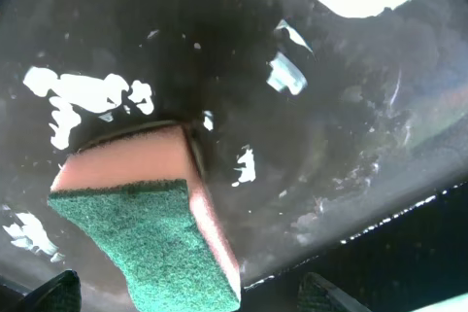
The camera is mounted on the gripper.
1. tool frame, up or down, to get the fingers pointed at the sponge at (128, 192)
Go up.
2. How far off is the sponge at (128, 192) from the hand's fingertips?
About 3.5 centimeters straight-line.
